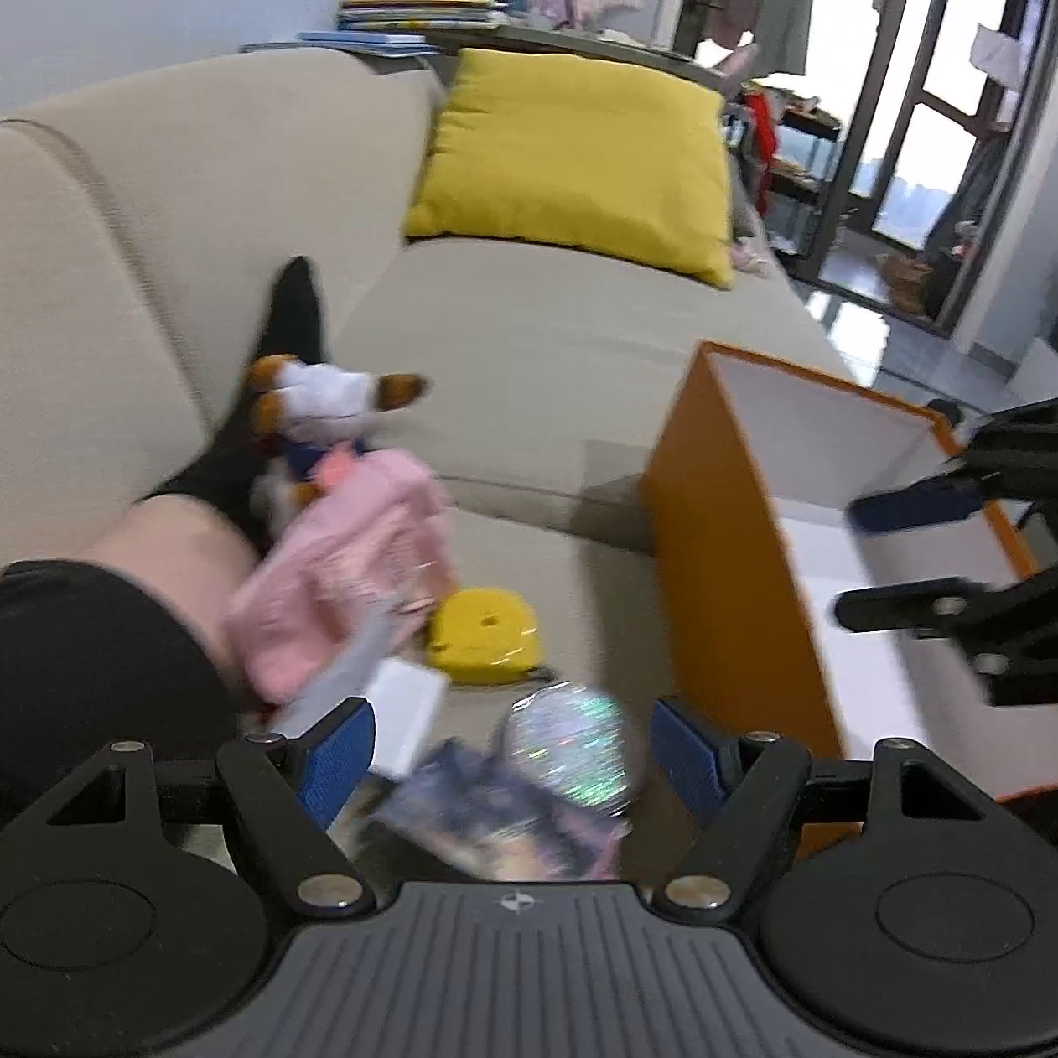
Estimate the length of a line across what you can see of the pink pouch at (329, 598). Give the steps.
True size ≈ 12.1 cm
Edges: (247, 675), (445, 492)
Apparent size = √((445 - 247)² + (675 - 492)²) = 270 px
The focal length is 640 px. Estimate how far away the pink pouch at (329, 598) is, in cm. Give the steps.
Depth = focal length · true size / apparent size = 640 · 12.1 / 270 = 28.7 cm
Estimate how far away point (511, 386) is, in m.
0.497
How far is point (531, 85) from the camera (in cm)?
73.7
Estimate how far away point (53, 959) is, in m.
0.043
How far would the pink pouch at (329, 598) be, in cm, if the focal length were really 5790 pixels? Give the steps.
Depth = focal length · true size / apparent size = 5790 · 12.1 / 270 = 259.5 cm
